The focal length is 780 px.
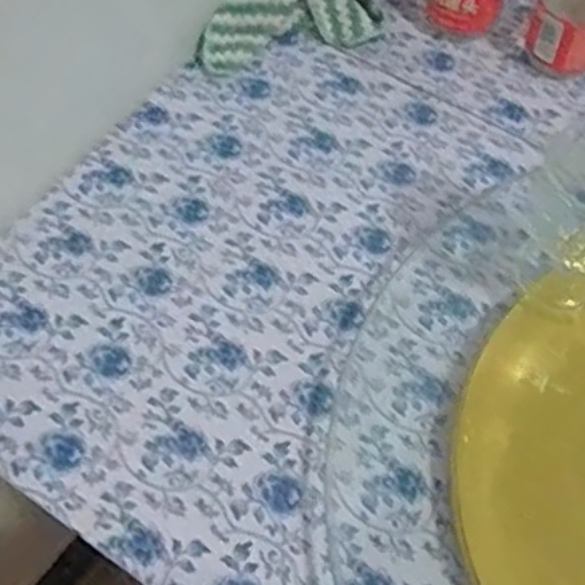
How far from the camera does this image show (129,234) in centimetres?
54.1

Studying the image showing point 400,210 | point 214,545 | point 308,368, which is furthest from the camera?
point 400,210

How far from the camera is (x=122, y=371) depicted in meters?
0.492

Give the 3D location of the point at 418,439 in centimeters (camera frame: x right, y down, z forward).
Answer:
(7.4, 8.7, 46.1)

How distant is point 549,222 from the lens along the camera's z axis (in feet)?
1.422

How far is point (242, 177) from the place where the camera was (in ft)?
1.841

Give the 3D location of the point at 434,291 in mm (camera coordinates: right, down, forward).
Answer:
(93, -1, 509)

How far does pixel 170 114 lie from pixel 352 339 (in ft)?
0.749

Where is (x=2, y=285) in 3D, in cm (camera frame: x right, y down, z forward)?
(-18.8, -0.5, 52.5)

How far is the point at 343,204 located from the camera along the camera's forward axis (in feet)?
1.806

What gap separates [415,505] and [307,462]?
67mm

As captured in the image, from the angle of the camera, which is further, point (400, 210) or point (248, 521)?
point (400, 210)

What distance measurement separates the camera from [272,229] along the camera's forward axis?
1.770 ft

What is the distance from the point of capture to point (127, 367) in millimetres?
493

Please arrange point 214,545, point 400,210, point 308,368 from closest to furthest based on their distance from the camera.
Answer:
point 214,545
point 308,368
point 400,210

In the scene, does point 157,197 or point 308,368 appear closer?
point 308,368

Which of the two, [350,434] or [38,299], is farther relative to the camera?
[38,299]

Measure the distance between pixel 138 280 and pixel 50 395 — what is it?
0.301 feet

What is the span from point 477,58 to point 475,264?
199mm

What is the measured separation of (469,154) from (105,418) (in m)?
0.313

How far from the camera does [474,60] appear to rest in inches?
24.39

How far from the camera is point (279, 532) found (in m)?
0.441

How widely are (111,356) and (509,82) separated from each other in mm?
367
